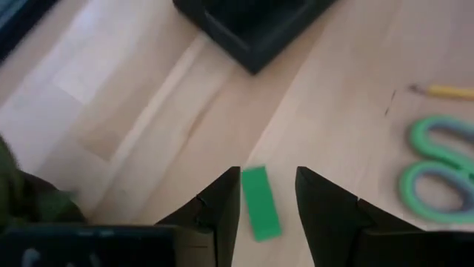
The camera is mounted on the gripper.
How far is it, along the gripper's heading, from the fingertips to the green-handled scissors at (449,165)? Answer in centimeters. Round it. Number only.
5
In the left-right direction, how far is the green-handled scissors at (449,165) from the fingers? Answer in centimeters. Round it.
14 to the right
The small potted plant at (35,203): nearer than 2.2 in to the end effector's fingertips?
no
